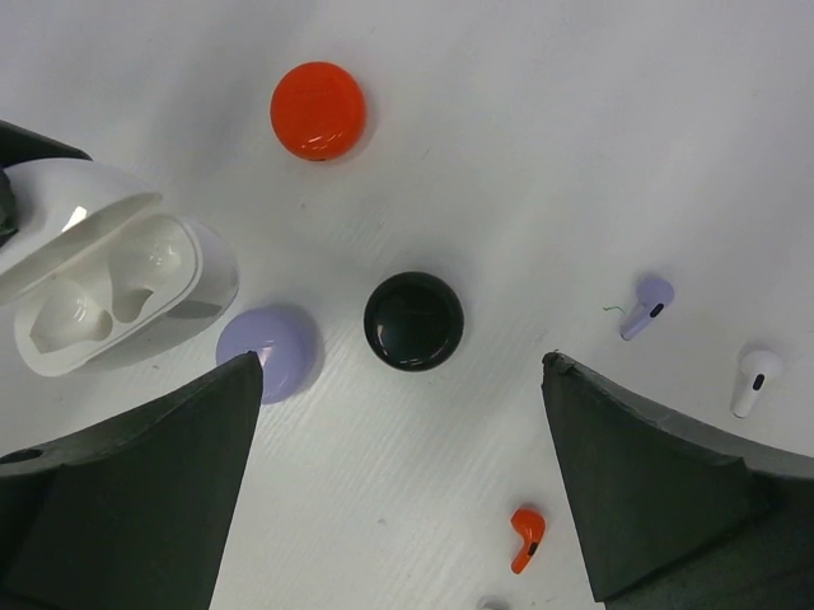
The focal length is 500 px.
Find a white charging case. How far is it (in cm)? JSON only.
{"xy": [117, 278], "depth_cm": 9.9}
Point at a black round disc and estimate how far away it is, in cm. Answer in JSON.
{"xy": [413, 314], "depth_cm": 23.6}
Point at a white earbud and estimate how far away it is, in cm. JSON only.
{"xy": [761, 365], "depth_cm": 23.2}
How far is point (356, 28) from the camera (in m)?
0.262
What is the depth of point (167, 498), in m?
0.091
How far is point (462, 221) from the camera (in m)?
0.253
